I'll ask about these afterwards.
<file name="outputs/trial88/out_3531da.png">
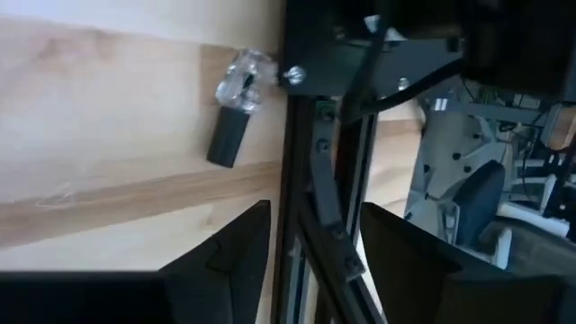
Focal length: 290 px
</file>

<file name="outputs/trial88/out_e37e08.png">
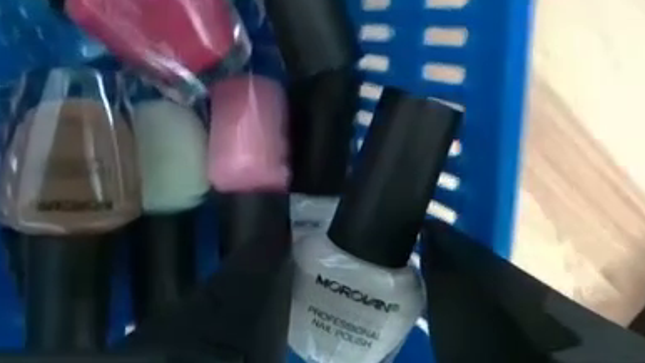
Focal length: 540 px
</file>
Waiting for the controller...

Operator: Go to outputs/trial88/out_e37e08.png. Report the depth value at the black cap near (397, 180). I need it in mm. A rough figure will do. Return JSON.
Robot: {"answer_mm": 97}
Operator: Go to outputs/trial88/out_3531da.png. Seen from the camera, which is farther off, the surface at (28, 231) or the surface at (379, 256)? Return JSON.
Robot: {"answer": "surface at (28, 231)"}
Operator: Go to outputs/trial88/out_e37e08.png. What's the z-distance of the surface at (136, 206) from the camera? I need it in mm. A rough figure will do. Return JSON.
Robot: {"answer_mm": 102}
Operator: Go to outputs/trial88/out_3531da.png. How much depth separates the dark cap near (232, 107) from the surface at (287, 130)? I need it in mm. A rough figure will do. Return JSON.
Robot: {"answer_mm": 29}
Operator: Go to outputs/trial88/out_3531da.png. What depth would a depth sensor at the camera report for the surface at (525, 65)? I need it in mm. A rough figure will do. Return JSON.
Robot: {"answer_mm": 97}
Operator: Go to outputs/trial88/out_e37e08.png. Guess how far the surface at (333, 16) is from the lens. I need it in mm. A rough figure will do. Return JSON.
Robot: {"answer_mm": 96}
